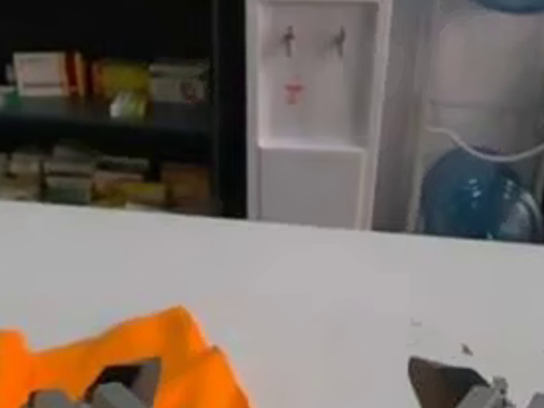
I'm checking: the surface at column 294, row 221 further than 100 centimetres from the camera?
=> Yes
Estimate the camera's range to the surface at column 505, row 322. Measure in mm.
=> 396 millimetres
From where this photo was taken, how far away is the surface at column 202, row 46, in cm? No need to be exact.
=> 171 centimetres
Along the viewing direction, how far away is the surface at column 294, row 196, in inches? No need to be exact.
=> 59 inches
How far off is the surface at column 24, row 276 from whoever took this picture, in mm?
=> 431 millimetres
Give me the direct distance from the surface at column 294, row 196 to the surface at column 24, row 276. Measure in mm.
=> 1102 millimetres
